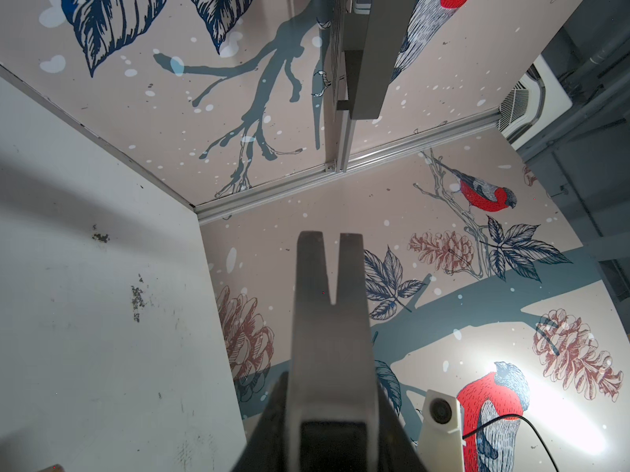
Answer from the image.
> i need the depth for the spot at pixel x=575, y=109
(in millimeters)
The camera is 1660 millimetres from the spot at pixel x=575, y=109.
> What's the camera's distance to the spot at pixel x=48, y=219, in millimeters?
Its depth is about 285 millimetres.
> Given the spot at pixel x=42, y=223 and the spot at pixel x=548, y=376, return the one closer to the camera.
The spot at pixel x=42, y=223 is the nearer one.
